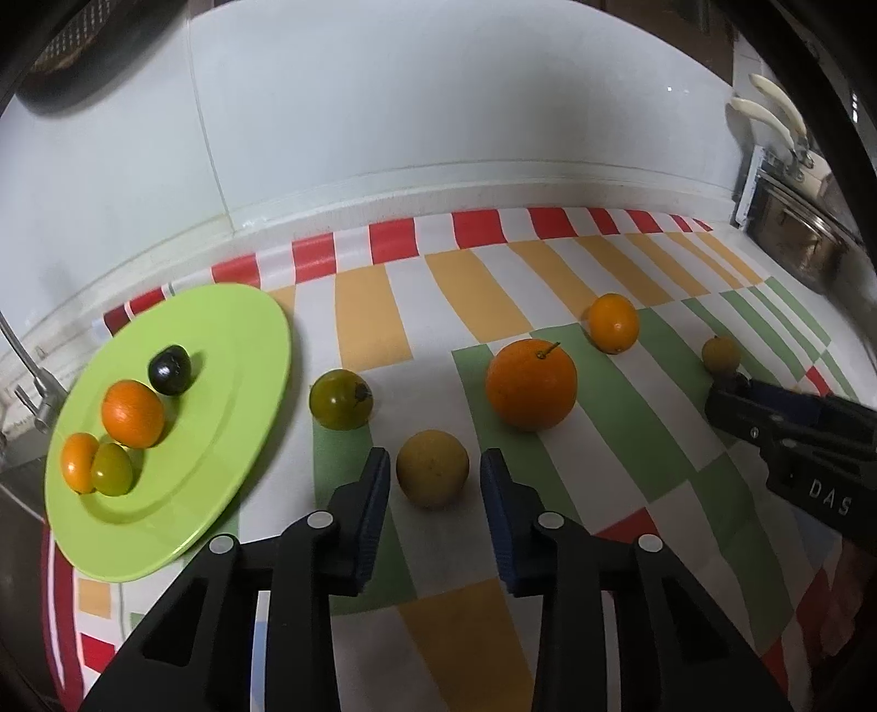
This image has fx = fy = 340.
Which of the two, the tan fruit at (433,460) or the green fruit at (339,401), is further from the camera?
green fruit
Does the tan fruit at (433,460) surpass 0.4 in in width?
Yes.
